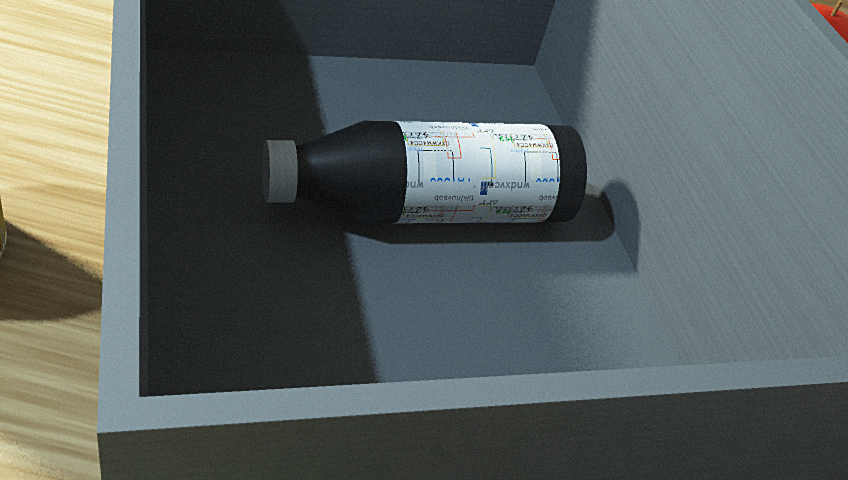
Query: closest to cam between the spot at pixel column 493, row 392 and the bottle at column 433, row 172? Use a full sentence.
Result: In this photo, of the spot at pixel column 493, row 392 and the bottle at column 433, row 172, the one closer to the camera is the spot at pixel column 493, row 392.
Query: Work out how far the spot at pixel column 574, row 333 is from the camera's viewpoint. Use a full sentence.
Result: From where the picture was taken, the spot at pixel column 574, row 333 is about 0.441m away.
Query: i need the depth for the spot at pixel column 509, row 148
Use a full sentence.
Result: The distance between the camera and the spot at pixel column 509, row 148 comes out to 0.453m.
